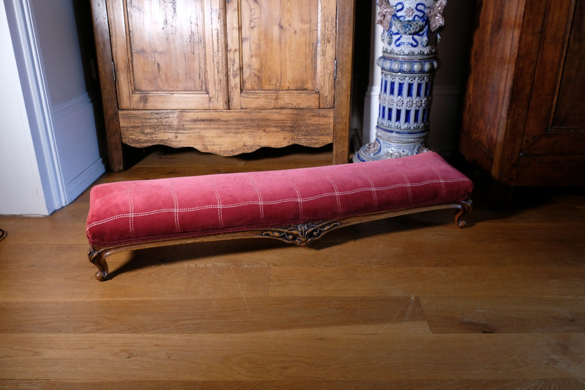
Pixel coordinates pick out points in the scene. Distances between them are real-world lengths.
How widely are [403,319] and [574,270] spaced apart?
702mm

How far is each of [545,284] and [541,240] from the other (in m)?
0.34

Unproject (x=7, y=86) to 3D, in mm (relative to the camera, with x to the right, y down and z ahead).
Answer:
(-1122, -429, 1863)

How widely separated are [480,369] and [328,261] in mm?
649

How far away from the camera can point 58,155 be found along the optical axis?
82.5 inches

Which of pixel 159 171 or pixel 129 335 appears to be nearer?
pixel 129 335

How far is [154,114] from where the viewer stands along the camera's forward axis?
97.7 inches

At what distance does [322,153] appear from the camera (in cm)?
290

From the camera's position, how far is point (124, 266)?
5.54 feet

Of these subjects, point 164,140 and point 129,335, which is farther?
point 164,140

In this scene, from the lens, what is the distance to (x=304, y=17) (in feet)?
7.68

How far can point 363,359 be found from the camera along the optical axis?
1.23 meters

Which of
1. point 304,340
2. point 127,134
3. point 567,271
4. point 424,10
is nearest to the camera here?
point 304,340

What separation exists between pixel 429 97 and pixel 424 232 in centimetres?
76

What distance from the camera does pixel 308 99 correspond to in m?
2.46

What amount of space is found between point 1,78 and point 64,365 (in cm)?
123

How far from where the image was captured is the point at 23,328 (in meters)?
1.35

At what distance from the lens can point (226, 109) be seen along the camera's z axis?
8.11 ft

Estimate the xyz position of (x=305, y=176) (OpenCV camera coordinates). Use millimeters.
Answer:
(48, -71, 1806)

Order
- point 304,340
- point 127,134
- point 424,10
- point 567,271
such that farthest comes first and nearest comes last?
point 127,134 → point 424,10 → point 567,271 → point 304,340

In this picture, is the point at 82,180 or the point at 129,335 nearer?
the point at 129,335

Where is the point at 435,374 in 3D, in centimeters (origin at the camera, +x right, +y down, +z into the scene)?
(35, 45, 117)

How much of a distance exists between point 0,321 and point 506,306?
151cm
